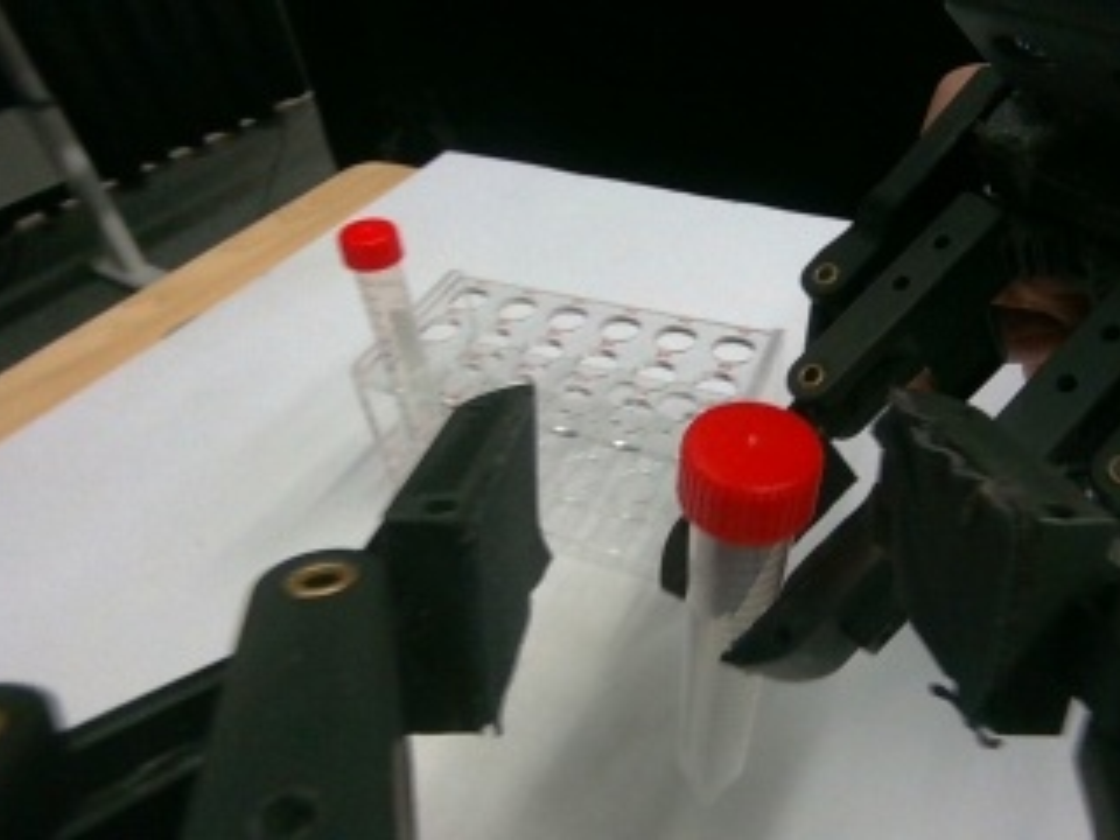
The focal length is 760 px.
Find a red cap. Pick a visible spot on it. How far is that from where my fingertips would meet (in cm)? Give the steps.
Where the fingertips would meet: pixel (705, 471), depth ≈ 11.4 cm
Red cap: pixel (750, 446), depth ≈ 11.3 cm
Forward = object depth - fingertip depth = 11.3 - 11.4 = -0.1 cm
Right of the fingertips ≈ 0.7 cm
Down from the fingertips ≈ -0.4 cm
Total distance = √(forward² + right² + down²) = √((-0.1)² + 0.7² + (-0.4)²) = 0.8 cm
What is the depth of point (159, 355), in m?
0.434
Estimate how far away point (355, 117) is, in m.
1.412
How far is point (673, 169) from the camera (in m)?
1.120
